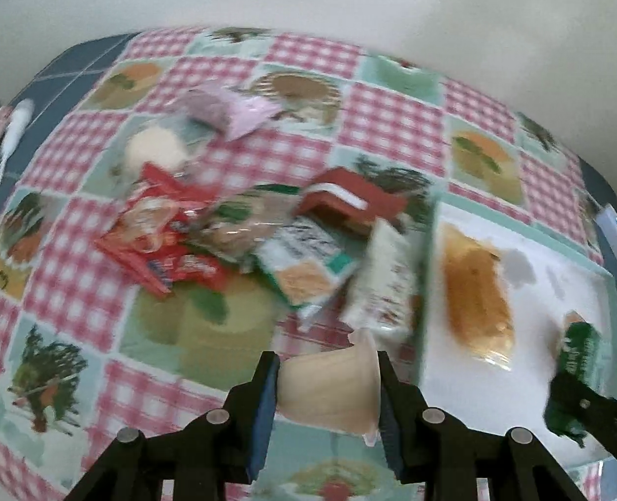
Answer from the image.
what depth is the point at (111,198) at
[1] 11.5 cm
[2] 23.3 cm
Answer: 2
Which of the two, the point at (499,234) or the point at (169,470), is further from the camera?
[1] the point at (499,234)
[2] the point at (169,470)
Answer: 1
Give me the depth of the point at (484,361).
[1] 10.2 cm
[2] 19.8 cm
[3] 2.7 cm
[4] 5.3 cm
Answer: 2
I'm trying to figure out if the point at (364,39) or the point at (542,342) is closer to the camera. Which?
[1] the point at (542,342)
[2] the point at (364,39)
Answer: 1
the depth at the point at (313,276)?
[1] 35.7 cm
[2] 19.1 cm
Answer: 2
